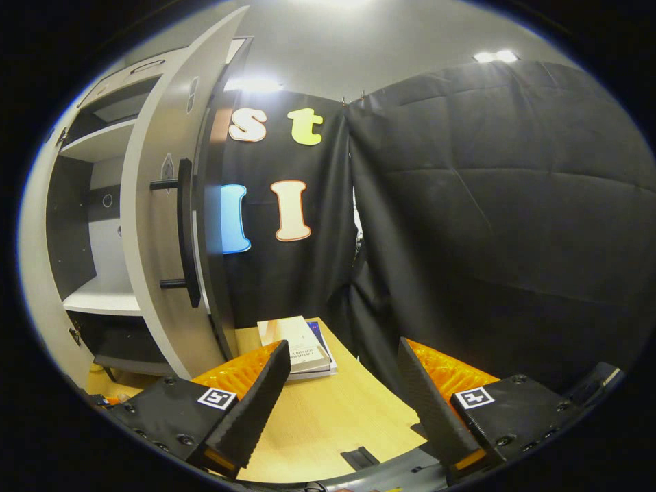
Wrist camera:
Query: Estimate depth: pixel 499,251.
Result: It's 46.5cm away.
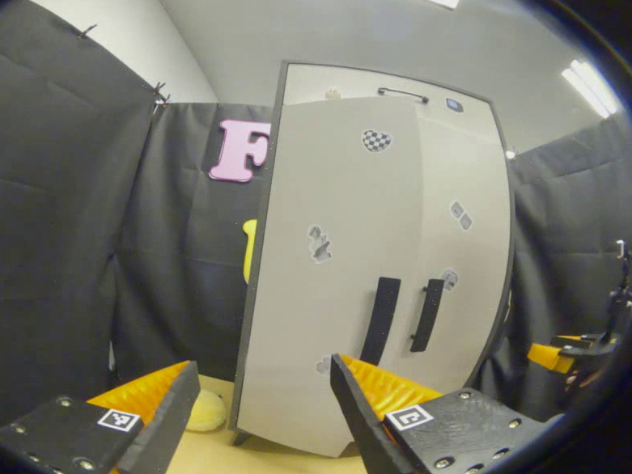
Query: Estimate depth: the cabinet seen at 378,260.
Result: It's 40.5cm away.
